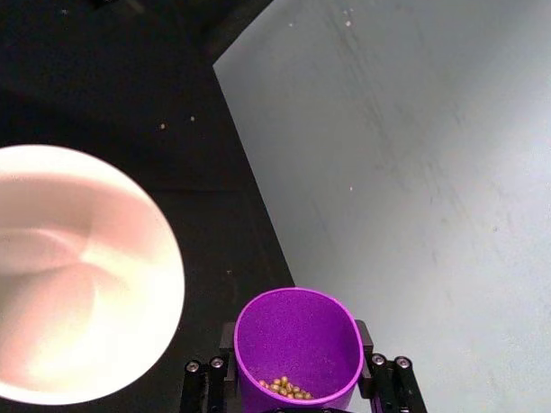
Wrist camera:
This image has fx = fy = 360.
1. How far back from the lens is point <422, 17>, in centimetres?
About 67.5 centimetres
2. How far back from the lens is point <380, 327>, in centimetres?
About 72.3 centimetres
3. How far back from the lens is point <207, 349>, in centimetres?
About 33.2 centimetres
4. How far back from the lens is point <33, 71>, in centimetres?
About 30.5 centimetres
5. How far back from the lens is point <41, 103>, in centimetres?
About 30.1 centimetres
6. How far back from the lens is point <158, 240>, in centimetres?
About 23.7 centimetres
